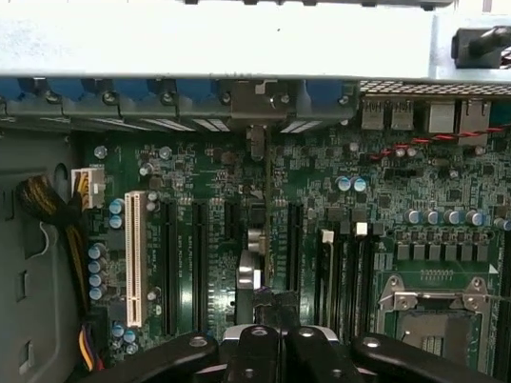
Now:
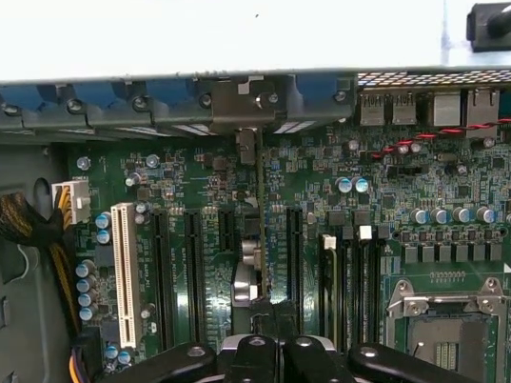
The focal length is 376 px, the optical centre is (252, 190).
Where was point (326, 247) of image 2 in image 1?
[324, 240]
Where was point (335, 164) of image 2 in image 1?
[336, 164]
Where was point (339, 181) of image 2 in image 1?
[339, 180]
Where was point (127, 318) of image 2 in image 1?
[134, 299]
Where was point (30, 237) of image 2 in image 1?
[54, 216]
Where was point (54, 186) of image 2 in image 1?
[73, 171]
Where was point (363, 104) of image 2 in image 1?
[364, 109]
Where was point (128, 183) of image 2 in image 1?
[142, 172]
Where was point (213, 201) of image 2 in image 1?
[220, 193]
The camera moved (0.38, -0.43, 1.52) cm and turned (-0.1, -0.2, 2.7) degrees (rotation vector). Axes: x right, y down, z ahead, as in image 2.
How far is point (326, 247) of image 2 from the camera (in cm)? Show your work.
Match in image 1: (324, 240)
Lens distortion: small
With the camera's turn undone = (324, 240) rotated by (0.1, 0.2, -2.7) degrees = (328, 236)
Shift in y = 236 - 247 = -11 px
Pixels from centre = 236 - 190 = 46 px
Depth = (focal length * move down - pixels from centre * move ahead) / shift = (376 * (-0.43) - 46 * 1.52) / (-11) = (-161.68 - 69.92) / (-11) = -231.6 / (-11) = 21.1 cm
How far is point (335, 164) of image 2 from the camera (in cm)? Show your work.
Match in image 1: (336, 164)
Lens distortion: small
With the camera's turn undone = (336, 164) rotated by (0.1, 0.2, -2.7) degrees = (336, 159)
Shift in y = 159 - 164 = -5 px, too small to triangulate
Depth: about 22.5 cm
